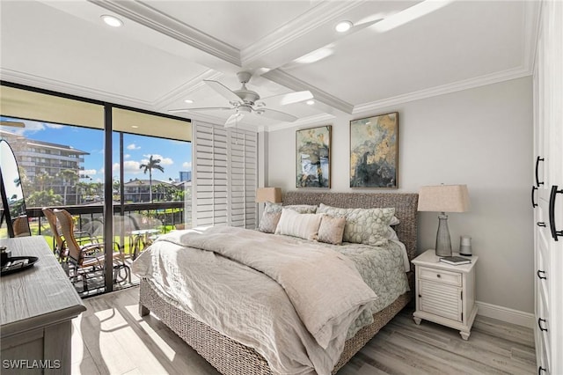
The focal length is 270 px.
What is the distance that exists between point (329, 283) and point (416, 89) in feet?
8.63

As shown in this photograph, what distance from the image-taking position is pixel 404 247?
3.06m

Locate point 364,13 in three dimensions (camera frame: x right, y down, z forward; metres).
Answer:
(0.53, -1.11, 1.73)

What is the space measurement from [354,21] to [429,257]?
95.0 inches

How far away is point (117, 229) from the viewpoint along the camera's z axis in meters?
4.01

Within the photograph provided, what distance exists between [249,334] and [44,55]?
297 cm

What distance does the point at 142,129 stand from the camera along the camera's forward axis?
4219 millimetres

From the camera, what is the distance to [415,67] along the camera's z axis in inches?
104

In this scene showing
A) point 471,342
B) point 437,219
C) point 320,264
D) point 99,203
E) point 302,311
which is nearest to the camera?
point 302,311

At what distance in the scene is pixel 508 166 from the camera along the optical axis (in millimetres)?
2766

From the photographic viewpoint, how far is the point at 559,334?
1.05 metres

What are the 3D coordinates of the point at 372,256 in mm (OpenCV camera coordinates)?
(844, 640, 2510)

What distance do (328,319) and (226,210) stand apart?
3.39 m

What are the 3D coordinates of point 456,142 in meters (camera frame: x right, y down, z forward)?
(1.99, -0.51, 3.08)

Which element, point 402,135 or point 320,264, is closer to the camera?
point 320,264

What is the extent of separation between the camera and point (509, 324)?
8.98ft

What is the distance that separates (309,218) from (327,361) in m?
1.78

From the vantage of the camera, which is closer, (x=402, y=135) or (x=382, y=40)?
(x=382, y=40)

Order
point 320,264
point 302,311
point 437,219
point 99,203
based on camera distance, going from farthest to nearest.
1. point 99,203
2. point 437,219
3. point 320,264
4. point 302,311

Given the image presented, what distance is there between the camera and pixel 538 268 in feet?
6.79

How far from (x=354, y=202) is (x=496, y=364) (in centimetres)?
211

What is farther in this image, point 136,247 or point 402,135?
point 136,247

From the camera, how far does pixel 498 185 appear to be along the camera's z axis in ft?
9.26
